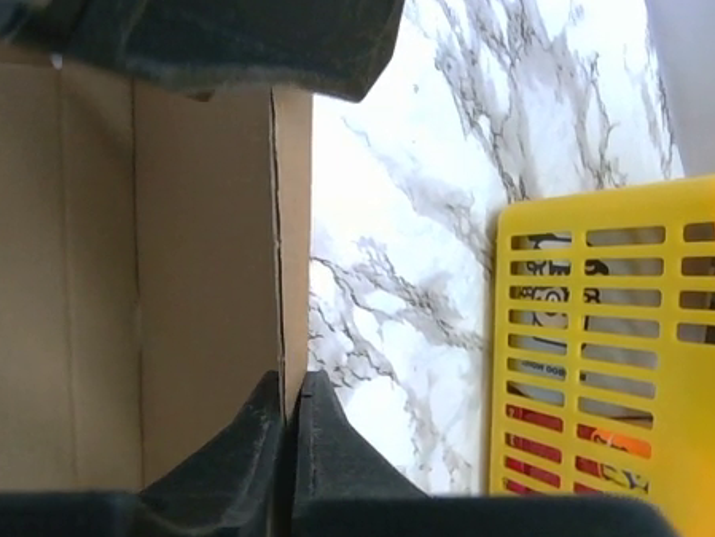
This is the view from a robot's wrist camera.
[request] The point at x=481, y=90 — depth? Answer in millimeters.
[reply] 372 mm
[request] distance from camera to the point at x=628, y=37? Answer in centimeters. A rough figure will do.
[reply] 47 cm
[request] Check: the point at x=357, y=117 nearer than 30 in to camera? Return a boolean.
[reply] True
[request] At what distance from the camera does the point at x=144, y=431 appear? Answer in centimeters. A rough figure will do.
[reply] 25 cm
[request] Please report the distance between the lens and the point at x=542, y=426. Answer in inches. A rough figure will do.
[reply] 14 in
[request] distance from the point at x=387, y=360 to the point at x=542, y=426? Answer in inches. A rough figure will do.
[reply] 4 in
